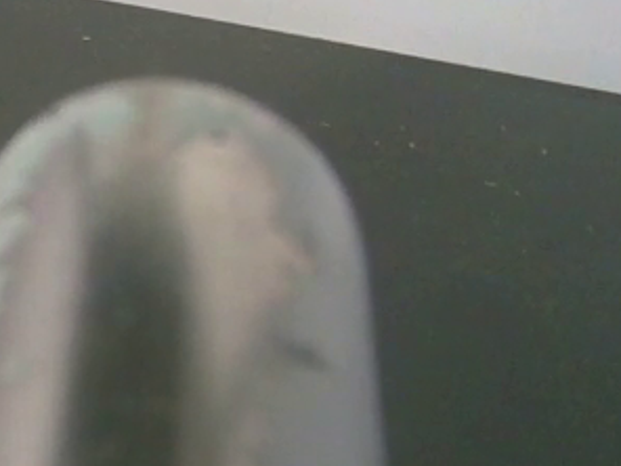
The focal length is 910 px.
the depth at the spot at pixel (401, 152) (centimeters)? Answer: 52.3 cm.
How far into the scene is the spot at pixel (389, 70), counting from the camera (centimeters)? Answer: 57.8 cm.
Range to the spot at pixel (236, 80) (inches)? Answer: 21.6 in.
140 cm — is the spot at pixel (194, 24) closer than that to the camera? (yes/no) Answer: Yes.
